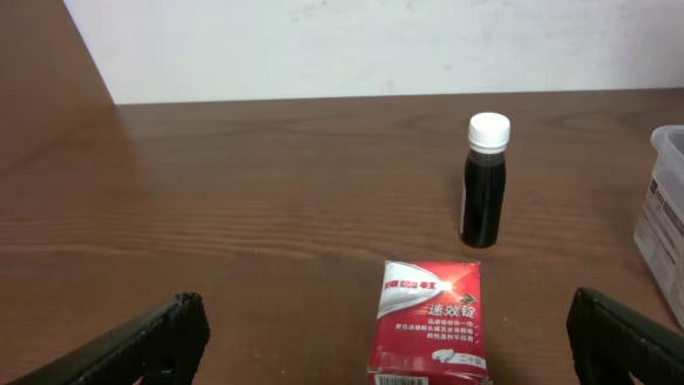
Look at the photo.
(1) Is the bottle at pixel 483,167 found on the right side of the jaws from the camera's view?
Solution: Yes
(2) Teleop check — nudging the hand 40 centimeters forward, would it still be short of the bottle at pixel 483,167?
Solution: No
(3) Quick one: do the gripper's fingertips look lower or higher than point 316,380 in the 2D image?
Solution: The gripper's fingertips are higher in the 2D image.
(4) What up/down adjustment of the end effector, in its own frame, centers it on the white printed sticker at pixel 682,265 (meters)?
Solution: You'd move 0.087 meters down.
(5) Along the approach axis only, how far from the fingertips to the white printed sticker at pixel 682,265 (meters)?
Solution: About 0.122 meters.
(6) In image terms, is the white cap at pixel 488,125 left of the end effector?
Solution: No
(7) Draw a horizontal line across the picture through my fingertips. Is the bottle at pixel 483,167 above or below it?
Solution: In the picture, the bottle at pixel 483,167 is above the fingertips.
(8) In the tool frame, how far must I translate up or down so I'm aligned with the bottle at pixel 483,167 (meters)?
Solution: It's 0.050 meters down in the gripper's frame.
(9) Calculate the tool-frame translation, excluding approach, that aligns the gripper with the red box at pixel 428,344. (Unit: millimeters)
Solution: Move 27 millimeters right and 93 millimeters down.
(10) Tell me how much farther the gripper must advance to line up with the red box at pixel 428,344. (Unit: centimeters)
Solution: That'd be 6.7 centimeters.
